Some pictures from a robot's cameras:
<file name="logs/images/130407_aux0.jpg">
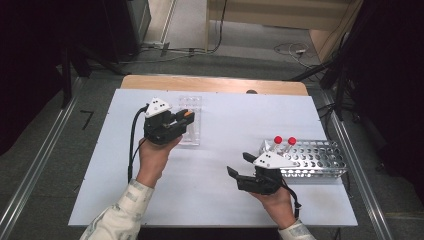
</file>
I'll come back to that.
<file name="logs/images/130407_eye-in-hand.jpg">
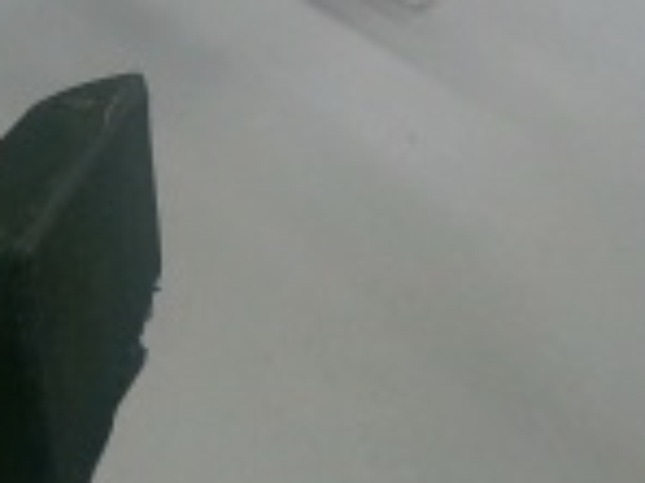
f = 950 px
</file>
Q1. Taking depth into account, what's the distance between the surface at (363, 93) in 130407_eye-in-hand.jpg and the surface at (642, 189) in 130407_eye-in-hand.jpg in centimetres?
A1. about 7.8 cm

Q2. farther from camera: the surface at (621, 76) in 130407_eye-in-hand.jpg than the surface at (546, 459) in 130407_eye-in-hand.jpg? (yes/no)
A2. yes

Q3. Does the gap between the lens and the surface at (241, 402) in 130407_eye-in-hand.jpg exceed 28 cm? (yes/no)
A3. no

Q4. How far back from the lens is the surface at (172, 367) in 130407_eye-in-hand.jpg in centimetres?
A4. about 21.4 cm

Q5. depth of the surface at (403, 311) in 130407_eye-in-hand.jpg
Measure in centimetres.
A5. about 21.6 cm

